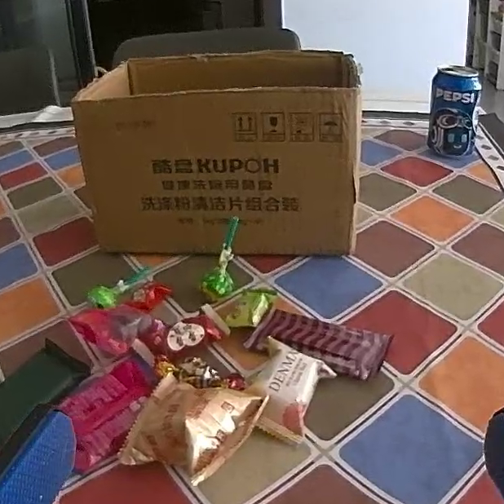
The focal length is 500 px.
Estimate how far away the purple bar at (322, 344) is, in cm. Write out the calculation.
Physical span ≈ 9.5 cm
Opposite edges: (255, 328), (385, 360)
Span in the image = √((385 − 255)² + (360 − 328)²) = 134 px
Distance = focal length × physical span ÷ span in the image = 500 × 9.5 ÷ 134 = 35.4 cm
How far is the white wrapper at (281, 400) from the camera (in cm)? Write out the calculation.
Physical span ≈ 5.2 cm
Opposite edges: (267, 432), (302, 354)
Span in the image = √((302 − 267)² + (432 − 354)²) = 85 px
Distance = focal length × physical span ÷ span in the image = 500 × 5.2 ÷ 85 = 30.6 cm
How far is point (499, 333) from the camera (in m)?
0.350
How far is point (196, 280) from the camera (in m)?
0.421
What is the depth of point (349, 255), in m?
0.439
